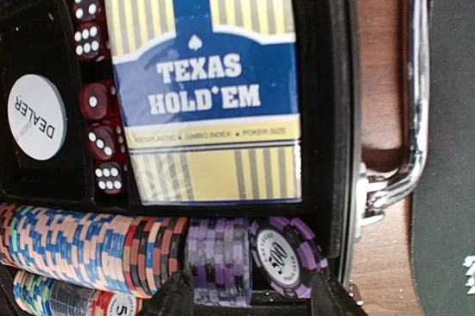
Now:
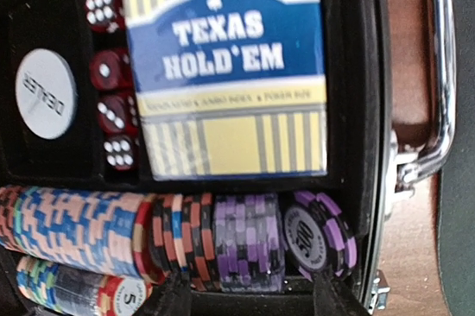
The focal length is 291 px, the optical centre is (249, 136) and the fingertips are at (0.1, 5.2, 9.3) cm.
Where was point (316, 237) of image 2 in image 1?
[289, 256]
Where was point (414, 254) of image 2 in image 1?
[389, 267]
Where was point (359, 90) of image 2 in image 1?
[330, 131]
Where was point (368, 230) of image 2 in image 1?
[339, 253]
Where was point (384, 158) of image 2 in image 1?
[353, 190]
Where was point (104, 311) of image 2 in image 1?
out of view
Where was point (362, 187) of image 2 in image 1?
[331, 217]
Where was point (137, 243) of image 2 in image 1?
[127, 263]
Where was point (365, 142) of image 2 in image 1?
[334, 178]
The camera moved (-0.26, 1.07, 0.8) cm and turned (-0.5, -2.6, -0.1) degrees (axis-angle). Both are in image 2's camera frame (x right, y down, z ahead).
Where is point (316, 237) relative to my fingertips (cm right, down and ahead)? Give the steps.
In image 1: (289, 256)
Lens distortion: too large to triangulate
Depth ≈ 9.5 cm
Right of the camera ≈ 2.3 cm
Down from the camera ≈ 3.5 cm
From the fingertips = (right, down, depth) − fingertips = (2.3, 3.5, 9.5) − (0.1, 5.2, 9.3) = (2.2, -1.7, 0.2) cm
Between the fingers? maybe
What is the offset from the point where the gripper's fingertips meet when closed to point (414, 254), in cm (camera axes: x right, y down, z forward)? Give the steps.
In image 1: (389, 267)
Lens distortion: too large to triangulate
Depth ≈ 12.8 cm
Right of the camera ≈ 8.8 cm
Down from the camera ≈ 6.2 cm
From the fingertips = (right, down, depth) − fingertips = (8.8, 6.2, 12.8) − (0.1, 5.2, 9.3) = (8.7, 1.0, 3.5) cm
Between the fingers? no
